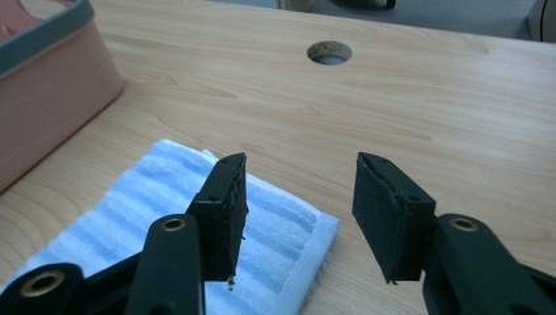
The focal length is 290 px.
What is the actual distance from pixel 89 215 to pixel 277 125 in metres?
0.152

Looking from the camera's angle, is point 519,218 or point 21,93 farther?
point 21,93

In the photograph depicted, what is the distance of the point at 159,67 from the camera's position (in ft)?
1.050

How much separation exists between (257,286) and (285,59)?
0.238m

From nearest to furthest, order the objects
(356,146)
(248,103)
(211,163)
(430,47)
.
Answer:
1. (211,163)
2. (356,146)
3. (248,103)
4. (430,47)

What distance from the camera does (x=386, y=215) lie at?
0.075m

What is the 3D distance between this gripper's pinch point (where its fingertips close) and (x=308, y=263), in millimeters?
63

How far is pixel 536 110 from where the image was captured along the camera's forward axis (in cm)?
23.8

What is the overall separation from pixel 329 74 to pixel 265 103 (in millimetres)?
76

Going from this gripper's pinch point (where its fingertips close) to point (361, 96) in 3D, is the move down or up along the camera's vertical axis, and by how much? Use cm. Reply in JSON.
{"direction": "up", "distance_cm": 6.3}

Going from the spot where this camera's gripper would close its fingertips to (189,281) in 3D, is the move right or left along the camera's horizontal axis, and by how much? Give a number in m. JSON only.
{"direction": "left", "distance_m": 0.024}

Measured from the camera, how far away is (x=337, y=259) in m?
0.171

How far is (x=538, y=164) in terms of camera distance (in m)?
0.204

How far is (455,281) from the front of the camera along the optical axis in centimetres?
5.4

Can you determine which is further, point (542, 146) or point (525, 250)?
point (542, 146)

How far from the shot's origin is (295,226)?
162 millimetres

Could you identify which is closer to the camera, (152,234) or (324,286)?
(152,234)

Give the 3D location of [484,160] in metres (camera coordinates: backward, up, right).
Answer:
(-0.209, -0.003, 0.153)

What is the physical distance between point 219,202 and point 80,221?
158mm

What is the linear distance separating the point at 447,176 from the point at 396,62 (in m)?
0.145

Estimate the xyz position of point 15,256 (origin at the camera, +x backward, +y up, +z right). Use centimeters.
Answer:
(-18.7, -6.5, -17.3)

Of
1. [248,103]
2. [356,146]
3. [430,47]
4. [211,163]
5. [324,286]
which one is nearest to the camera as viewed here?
[324,286]

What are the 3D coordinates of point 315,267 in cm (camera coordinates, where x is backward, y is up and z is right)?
(-15.0, -5.8, 2.0)

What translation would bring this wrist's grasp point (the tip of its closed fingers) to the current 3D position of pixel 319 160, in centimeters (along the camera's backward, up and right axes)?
(-10.8, 0.4, 2.3)

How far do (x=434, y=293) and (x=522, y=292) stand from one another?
1.9 centimetres

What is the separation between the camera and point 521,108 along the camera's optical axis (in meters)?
0.241

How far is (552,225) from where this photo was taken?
0.176m
